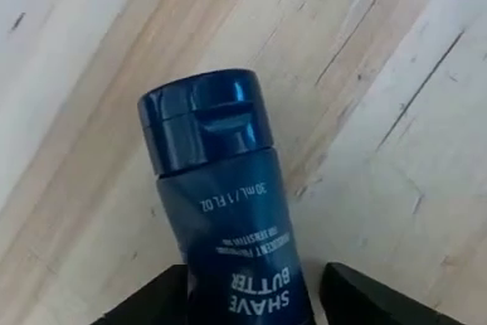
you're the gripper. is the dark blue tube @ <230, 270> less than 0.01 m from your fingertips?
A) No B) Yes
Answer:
A) No
